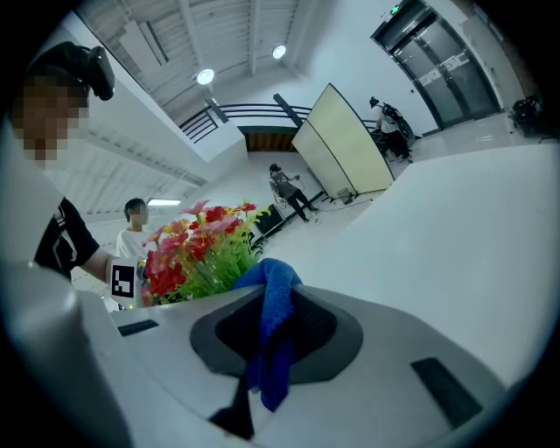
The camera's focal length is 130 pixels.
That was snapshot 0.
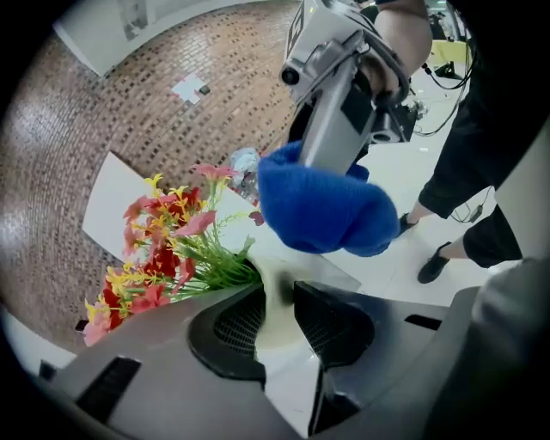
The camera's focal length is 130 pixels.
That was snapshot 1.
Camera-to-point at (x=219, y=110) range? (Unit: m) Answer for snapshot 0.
2.58 m
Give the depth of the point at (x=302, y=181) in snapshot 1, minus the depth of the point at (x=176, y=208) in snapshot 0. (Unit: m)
-3.56 m
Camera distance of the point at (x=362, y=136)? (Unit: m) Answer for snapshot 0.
1.50 m
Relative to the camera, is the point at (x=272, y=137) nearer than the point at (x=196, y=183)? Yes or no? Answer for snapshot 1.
No
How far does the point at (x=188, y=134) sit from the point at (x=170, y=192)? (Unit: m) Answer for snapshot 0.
1.61 m
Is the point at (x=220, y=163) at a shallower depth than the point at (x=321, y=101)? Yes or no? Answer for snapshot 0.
No
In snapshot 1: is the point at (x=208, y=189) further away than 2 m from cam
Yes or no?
No
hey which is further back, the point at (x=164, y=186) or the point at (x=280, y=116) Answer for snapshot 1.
The point at (x=280, y=116)
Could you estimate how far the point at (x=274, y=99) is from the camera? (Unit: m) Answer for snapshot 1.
1.34 m
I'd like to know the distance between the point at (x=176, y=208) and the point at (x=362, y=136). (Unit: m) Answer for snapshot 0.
5.09 m
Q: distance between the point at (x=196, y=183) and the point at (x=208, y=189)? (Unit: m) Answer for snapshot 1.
0.15 m
